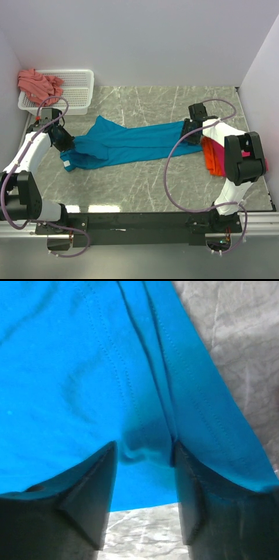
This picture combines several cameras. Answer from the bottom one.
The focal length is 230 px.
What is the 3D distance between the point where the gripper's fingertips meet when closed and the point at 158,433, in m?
0.014

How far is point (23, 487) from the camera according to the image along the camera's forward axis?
224 mm

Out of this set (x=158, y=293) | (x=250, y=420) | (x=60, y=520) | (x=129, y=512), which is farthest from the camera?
(x=129, y=512)

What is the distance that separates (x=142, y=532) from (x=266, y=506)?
20.4 centimetres

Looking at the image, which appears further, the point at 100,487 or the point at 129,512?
the point at 129,512

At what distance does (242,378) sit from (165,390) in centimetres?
4.5

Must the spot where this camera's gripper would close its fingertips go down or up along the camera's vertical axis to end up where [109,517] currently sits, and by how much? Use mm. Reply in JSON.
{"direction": "down", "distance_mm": 73}

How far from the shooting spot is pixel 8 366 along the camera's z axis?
0.532 ft

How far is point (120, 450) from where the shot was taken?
0.561ft

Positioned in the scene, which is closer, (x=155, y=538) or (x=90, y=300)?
(x=90, y=300)

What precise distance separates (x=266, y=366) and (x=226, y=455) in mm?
62

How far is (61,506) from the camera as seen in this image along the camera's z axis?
0.202ft

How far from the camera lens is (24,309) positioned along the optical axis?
14.0 centimetres

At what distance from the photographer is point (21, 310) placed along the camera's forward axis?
14.1 centimetres

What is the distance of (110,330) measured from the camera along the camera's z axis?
0.133m

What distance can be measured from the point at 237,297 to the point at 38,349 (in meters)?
0.122

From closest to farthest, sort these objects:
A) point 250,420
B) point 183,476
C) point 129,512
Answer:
point 183,476
point 250,420
point 129,512

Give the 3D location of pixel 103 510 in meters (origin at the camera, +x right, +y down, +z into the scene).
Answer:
(-0.017, 0.043, 0.110)

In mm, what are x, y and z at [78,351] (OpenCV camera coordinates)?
(-38, -43, 144)

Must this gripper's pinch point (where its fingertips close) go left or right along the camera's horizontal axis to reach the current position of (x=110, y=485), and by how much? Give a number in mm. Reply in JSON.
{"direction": "left", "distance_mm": 19}

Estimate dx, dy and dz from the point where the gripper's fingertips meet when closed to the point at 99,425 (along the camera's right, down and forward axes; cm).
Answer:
(-3.3, -1.4, 1.8)

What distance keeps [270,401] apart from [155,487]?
0.344ft

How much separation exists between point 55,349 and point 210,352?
0.096 m

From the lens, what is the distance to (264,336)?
0.115m

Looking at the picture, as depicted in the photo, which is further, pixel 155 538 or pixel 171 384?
pixel 155 538

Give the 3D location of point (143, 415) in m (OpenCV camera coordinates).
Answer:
(0.003, -0.004, 0.154)

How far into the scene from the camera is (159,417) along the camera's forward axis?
0.151 metres
